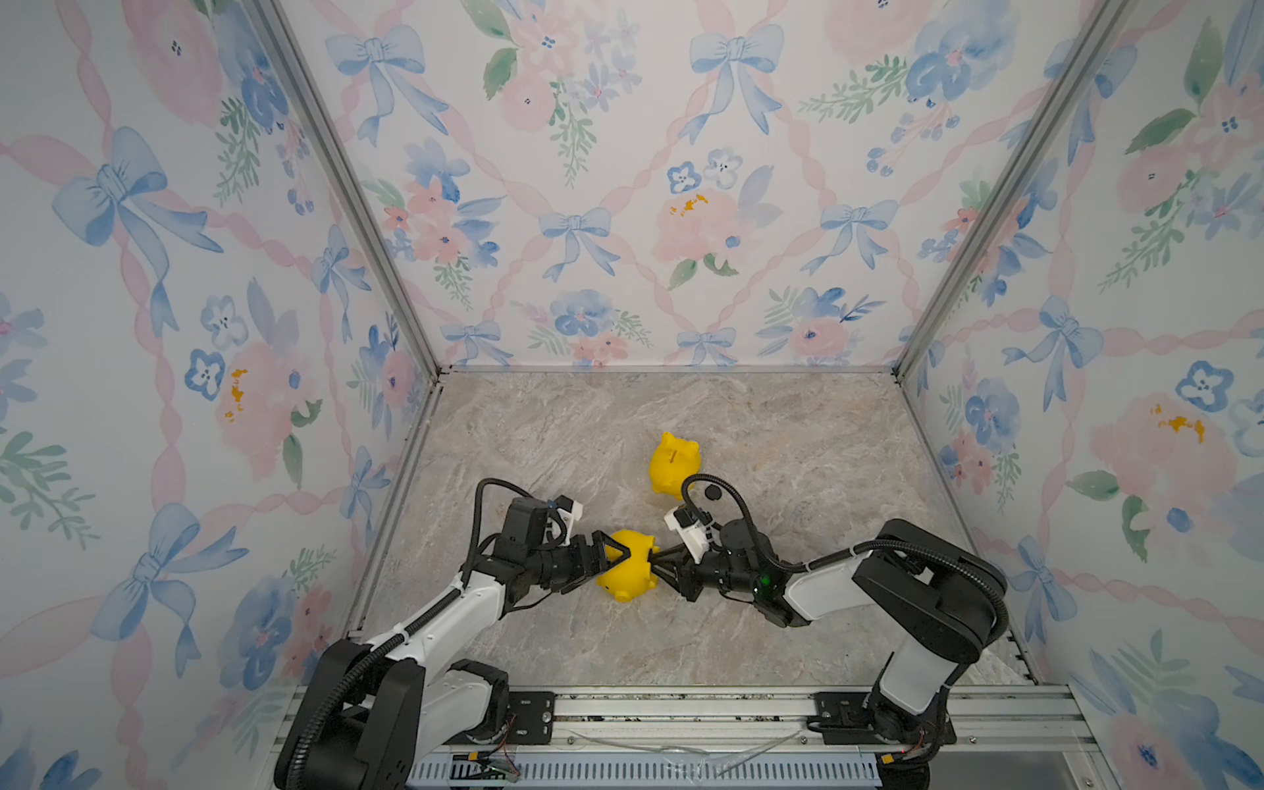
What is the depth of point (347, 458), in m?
0.922
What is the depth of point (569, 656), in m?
0.820
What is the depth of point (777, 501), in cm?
100.5
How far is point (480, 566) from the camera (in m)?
0.649
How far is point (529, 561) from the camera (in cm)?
72.4
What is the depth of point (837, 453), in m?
1.081
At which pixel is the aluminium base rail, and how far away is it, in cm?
(651, 729), 75.2 cm
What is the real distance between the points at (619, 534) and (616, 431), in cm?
30.5
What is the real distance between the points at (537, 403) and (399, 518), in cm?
38.1
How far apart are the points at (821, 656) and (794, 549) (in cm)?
18.9
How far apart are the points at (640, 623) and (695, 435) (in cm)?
42.8
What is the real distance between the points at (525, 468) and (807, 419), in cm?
64.7
